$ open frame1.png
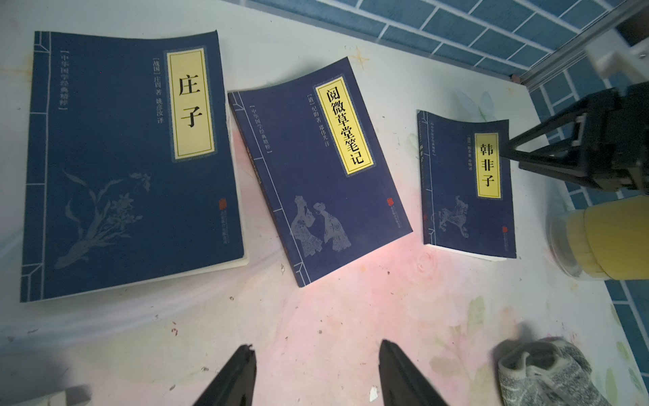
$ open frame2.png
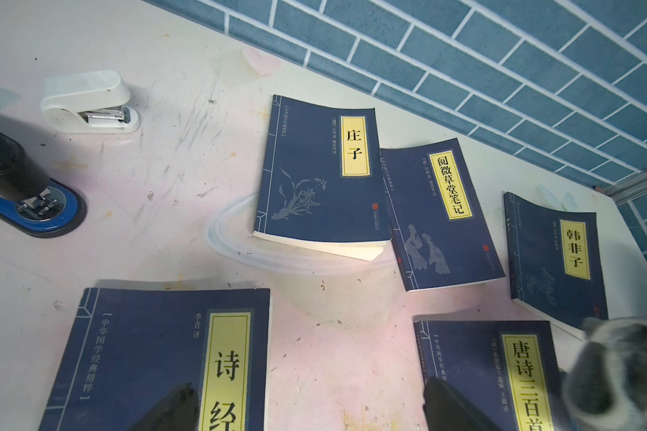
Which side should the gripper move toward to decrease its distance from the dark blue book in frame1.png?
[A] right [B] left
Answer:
[A]
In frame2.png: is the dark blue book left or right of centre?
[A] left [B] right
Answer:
[B]
